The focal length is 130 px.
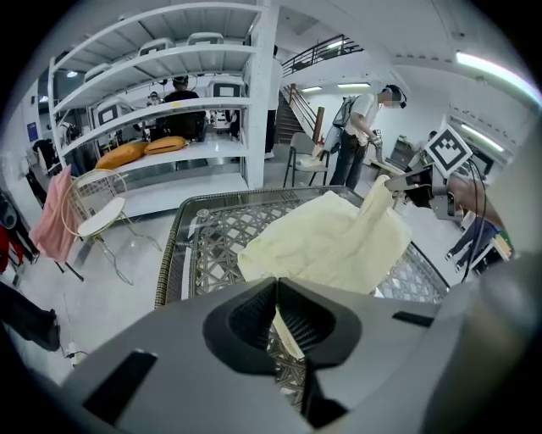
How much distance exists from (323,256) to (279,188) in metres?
0.28

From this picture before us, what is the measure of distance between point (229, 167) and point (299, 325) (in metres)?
1.84

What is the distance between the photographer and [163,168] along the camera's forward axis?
1.40 meters

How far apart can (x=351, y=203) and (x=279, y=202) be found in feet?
0.89

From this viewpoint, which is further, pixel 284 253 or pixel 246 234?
pixel 246 234

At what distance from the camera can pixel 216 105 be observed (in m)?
1.02

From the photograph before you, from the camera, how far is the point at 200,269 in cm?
19.8

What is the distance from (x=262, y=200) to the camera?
38.4 cm

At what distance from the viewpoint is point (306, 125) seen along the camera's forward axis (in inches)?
154.43

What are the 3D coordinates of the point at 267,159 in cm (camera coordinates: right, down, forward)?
(-8.8, -89.7, 194.1)

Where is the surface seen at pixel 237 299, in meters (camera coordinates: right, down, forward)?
(-0.021, 0.051, 0.068)

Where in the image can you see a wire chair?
(98, 212)

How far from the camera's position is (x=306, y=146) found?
1530 millimetres

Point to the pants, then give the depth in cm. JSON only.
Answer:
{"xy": [334, 241], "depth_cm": 23.8}

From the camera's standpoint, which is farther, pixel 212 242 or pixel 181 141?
pixel 181 141

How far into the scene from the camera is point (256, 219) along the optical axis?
0.32m

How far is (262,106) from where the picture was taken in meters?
1.16

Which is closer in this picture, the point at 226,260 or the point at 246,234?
the point at 226,260

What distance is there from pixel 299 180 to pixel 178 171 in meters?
1.81
